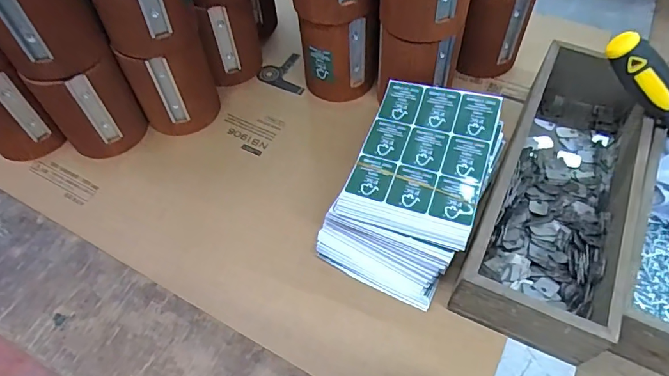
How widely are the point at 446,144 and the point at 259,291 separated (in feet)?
0.674

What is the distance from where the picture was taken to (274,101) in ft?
1.695

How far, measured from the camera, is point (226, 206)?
0.437 meters

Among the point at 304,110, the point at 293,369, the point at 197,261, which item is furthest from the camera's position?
the point at 304,110

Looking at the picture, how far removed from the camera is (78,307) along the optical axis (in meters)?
0.397

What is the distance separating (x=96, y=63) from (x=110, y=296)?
0.209 meters

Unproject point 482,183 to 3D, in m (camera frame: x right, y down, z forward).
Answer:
(0.120, -0.004, 0.365)

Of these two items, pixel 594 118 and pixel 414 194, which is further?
pixel 594 118

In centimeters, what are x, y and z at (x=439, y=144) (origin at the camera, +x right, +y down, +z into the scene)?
(9.1, -3.8, 38.9)

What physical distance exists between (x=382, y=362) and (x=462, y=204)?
138 millimetres

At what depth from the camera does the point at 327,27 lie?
0.429 m

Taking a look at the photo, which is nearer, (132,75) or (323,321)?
(323,321)

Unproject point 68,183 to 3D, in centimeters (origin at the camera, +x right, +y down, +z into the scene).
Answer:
(-26.8, -0.5, 45.5)

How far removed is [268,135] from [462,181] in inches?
8.59

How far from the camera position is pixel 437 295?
1.207ft

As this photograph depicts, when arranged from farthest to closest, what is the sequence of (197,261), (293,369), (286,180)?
(286,180), (197,261), (293,369)

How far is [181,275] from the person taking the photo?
0.400 m

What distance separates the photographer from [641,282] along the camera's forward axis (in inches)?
14.00

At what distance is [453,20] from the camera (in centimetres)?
39.3

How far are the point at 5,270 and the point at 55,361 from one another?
113 millimetres

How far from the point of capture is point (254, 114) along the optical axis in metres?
0.505

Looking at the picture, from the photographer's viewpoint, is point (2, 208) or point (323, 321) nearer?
point (323, 321)

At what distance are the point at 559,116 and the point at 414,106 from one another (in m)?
0.167
